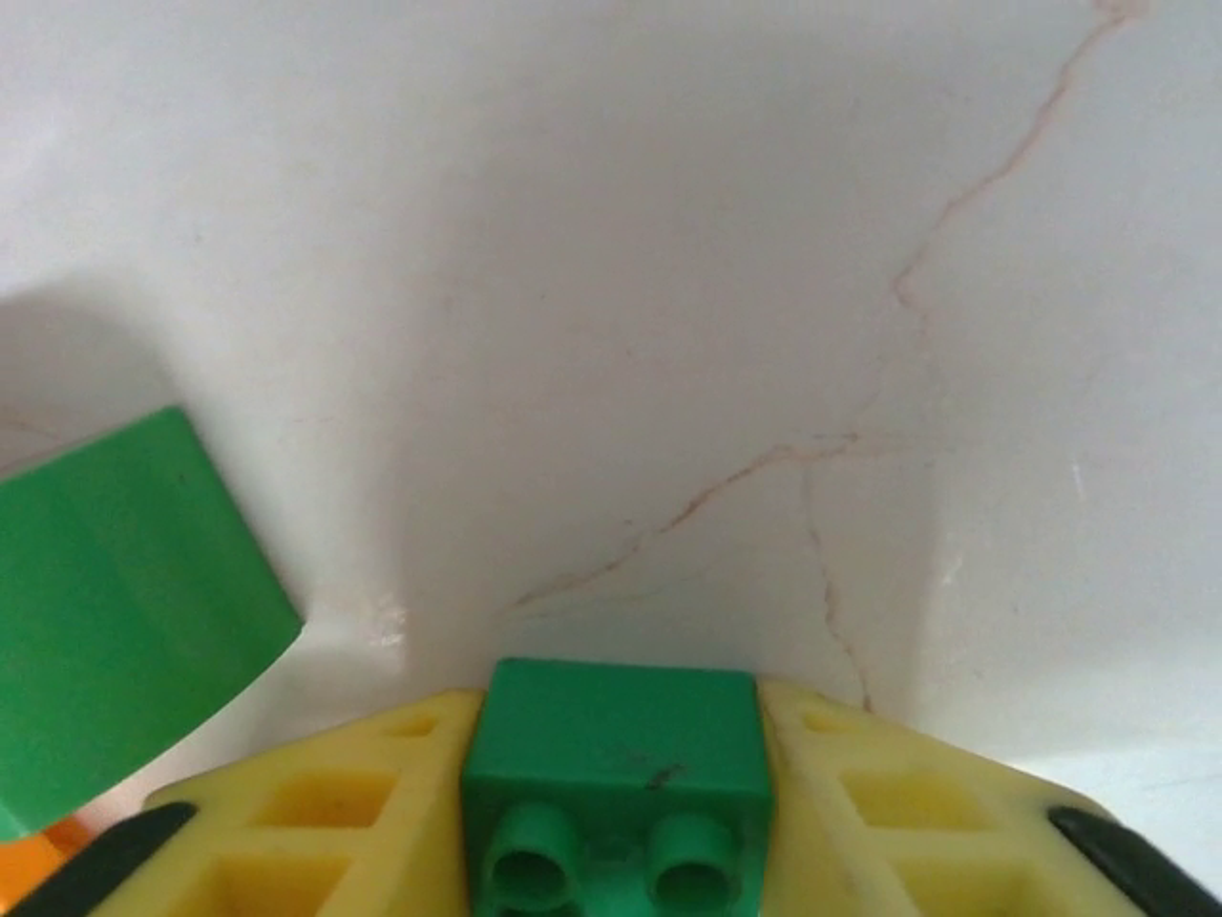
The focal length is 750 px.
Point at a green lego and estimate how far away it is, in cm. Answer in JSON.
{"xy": [617, 788], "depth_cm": 7.3}
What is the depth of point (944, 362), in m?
0.07
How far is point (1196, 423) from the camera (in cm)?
7.3
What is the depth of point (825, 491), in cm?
7.9
